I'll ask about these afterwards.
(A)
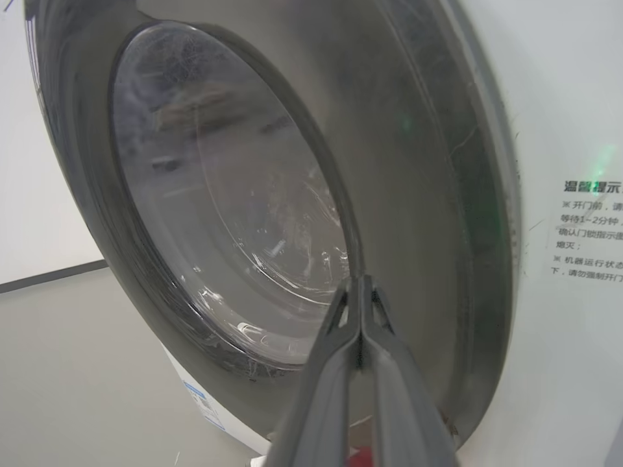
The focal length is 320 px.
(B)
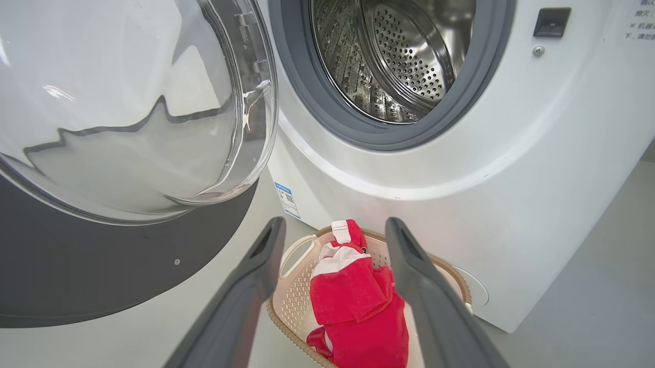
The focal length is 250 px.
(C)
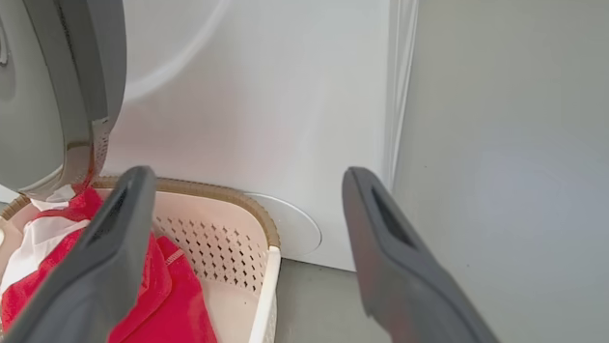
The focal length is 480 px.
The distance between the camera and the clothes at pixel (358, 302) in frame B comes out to 371 mm.
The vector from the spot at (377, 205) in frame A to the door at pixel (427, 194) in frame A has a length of 26 mm.
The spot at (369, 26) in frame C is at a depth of 277 mm.
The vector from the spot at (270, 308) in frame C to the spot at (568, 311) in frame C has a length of 298 mm.
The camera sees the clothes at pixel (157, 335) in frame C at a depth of 400 mm.
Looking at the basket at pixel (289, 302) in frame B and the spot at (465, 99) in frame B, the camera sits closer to the spot at (465, 99) in frame B.
